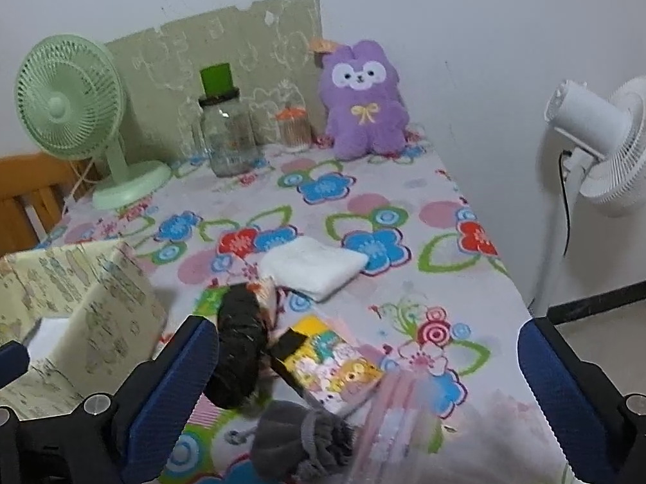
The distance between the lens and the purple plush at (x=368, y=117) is 61.5 cm.
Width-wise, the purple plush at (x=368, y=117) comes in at 12.2 cm.
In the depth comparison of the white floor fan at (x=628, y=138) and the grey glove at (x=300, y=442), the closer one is the grey glove.
